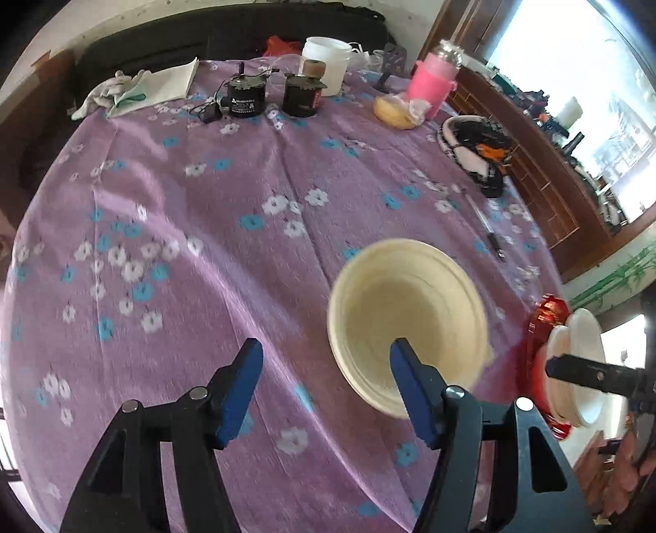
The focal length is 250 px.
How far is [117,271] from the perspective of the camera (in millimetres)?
185

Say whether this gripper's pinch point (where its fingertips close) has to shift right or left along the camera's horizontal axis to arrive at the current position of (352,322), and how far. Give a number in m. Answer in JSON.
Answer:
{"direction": "right", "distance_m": 0.022}

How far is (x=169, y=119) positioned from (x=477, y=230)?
0.504 meters

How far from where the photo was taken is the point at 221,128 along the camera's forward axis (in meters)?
0.291

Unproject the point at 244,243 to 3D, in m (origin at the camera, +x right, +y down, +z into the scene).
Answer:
(-0.078, -0.030, 0.228)

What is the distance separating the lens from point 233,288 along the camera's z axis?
19.7 centimetres

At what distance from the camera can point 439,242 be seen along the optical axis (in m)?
0.284

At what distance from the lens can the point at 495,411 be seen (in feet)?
0.204

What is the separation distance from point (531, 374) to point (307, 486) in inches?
9.66

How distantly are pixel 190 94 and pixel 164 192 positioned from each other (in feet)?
0.911

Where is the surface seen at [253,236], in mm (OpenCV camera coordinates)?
(-70, -37, 233)

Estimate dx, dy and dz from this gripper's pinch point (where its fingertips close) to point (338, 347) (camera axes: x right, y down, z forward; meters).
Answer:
(0.008, 0.013, 0.032)

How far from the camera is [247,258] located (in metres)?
0.222

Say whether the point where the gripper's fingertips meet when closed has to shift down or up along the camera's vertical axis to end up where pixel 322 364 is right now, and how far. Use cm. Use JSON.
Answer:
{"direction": "down", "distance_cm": 3.7}

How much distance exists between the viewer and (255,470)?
5.82 inches

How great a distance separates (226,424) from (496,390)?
28.6 cm

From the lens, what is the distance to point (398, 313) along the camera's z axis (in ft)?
0.733

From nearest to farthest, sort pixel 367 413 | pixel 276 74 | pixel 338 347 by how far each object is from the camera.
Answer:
pixel 338 347, pixel 367 413, pixel 276 74

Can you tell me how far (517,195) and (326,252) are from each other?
1.415ft

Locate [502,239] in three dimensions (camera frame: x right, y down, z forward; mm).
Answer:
(276, -58, 324)

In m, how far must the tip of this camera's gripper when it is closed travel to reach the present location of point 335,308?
0.044

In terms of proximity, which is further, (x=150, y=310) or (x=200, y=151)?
(x=200, y=151)

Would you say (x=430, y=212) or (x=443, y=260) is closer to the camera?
(x=443, y=260)

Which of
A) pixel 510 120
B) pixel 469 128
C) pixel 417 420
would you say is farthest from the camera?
pixel 510 120

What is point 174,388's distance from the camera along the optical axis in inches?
6.34

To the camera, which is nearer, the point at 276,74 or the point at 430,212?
the point at 430,212

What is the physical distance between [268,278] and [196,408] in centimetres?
16.0
